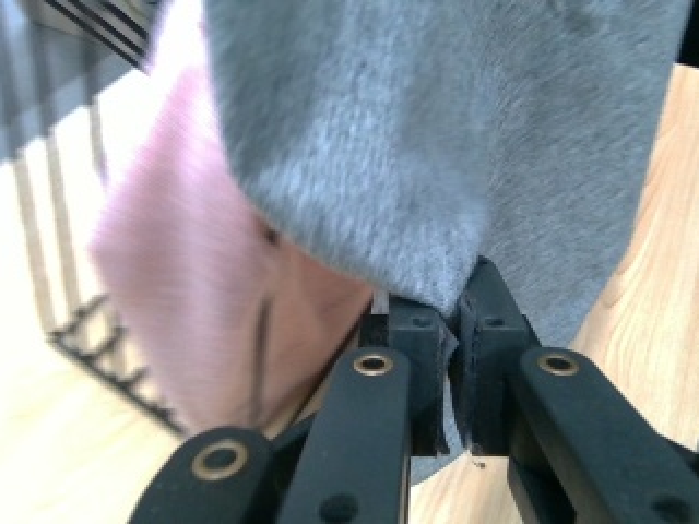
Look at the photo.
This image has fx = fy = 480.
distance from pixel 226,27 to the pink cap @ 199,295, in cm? That's roughly 10.5 centimetres.
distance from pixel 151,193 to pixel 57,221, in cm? That's roughly 27.3 centimetres.
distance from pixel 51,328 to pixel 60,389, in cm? That's roughly 4.5 centimetres.
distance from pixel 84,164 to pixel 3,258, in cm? That's roughly 9.5 centimetres.
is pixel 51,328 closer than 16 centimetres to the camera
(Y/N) N.
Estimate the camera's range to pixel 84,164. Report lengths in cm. Approximately 40.0 centimetres.
